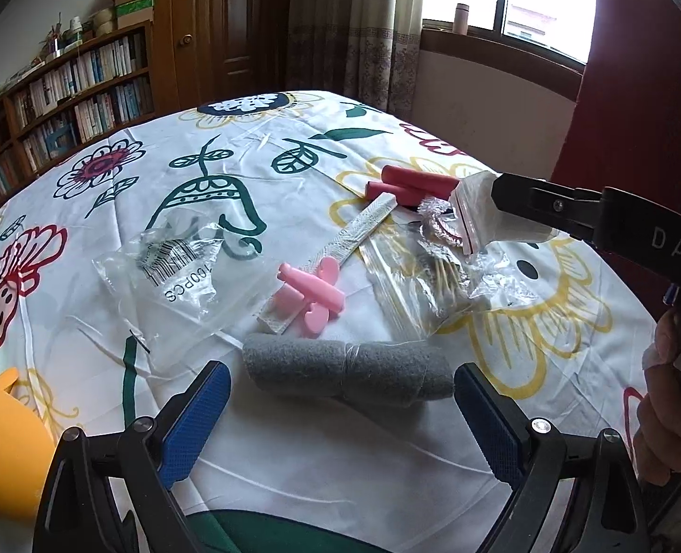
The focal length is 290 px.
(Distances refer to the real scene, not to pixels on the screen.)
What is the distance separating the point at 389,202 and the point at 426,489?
7.14 inches

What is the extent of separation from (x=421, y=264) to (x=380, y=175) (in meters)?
0.12

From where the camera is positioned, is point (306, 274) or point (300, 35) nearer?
point (306, 274)

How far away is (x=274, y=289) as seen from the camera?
0.515 feet

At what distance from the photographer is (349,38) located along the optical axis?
1070mm

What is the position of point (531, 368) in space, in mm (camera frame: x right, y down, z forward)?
(112, 53, 136)

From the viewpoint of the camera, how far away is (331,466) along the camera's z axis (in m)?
0.10

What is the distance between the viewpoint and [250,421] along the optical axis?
0.11 meters

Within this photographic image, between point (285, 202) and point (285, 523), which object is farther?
point (285, 202)

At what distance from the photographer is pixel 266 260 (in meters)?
0.17

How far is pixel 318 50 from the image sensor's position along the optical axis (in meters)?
1.19

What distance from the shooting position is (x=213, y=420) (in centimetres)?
9.4

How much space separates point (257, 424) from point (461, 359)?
10.6cm

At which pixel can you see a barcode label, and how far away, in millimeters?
(178, 265), 144 millimeters

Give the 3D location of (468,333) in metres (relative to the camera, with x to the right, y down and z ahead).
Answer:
(0.072, 0.032, 0.150)

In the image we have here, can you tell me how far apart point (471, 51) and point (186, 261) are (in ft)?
4.14

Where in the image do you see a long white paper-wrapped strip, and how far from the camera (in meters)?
[349, 241], 0.175 meters

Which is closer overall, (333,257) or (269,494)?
(269,494)

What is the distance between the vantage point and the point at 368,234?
19.0cm
